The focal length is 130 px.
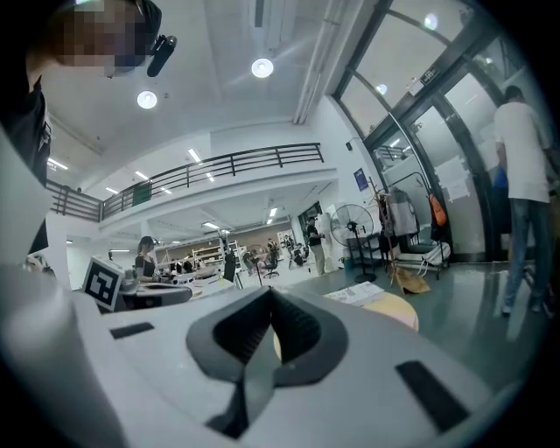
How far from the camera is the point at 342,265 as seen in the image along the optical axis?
126.38 inches

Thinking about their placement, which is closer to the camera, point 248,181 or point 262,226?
point 248,181

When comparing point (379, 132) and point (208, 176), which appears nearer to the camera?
point (379, 132)

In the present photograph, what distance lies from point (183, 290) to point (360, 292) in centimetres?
77.4

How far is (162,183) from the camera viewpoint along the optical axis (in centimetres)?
304.1

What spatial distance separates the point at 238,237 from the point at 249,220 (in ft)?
2.78

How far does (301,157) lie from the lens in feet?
12.07

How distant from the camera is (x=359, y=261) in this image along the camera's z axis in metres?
2.91

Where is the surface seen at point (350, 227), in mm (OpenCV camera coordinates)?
(1450, 90, 2255)

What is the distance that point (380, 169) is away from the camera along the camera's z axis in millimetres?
2325

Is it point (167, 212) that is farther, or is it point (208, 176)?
point (208, 176)

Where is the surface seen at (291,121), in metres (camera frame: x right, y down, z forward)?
(0.672, -3.665, 4.000)

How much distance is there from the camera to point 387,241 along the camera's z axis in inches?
81.26

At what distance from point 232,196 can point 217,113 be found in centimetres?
270.2

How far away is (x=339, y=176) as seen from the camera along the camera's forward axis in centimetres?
335.8

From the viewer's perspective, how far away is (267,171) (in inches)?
122.80

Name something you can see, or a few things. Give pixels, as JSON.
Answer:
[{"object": "table", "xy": [395, 308]}]

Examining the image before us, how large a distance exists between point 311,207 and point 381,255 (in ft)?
11.10
